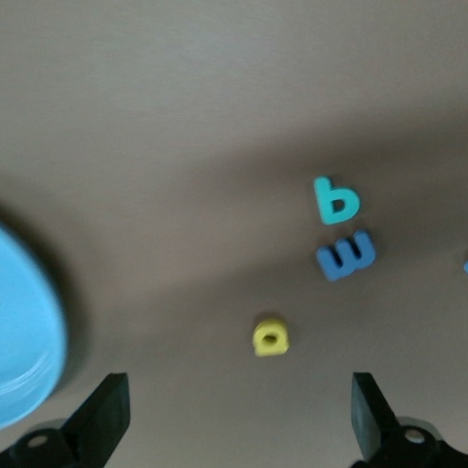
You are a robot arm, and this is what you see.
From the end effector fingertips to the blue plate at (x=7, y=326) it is 8.2 in.
